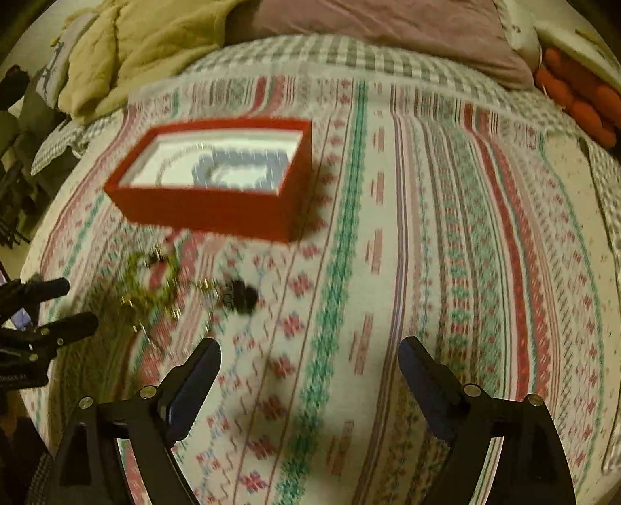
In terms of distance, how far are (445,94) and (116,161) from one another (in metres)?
0.493

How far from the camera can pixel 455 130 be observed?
259 mm

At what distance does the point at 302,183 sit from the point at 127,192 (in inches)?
5.94

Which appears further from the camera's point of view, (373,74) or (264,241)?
(373,74)

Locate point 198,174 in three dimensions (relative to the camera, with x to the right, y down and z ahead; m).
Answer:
(-0.090, -0.064, 0.179)

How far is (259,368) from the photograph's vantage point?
147mm

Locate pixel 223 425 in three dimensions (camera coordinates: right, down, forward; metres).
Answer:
(-0.056, 0.108, 0.124)

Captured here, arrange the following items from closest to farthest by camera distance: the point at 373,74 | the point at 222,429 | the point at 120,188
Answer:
the point at 222,429
the point at 120,188
the point at 373,74

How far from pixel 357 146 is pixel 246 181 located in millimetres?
131

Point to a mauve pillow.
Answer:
(381, 23)

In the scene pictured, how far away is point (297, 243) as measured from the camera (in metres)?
0.190

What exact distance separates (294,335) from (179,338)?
8.7cm

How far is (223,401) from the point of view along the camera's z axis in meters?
0.133

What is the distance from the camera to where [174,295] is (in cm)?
17.4

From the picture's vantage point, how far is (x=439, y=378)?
0.233 feet

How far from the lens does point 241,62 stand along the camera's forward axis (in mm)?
330

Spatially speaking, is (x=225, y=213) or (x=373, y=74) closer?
(x=225, y=213)

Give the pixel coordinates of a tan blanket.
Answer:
(155, 40)

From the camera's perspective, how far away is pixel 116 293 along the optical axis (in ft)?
0.570
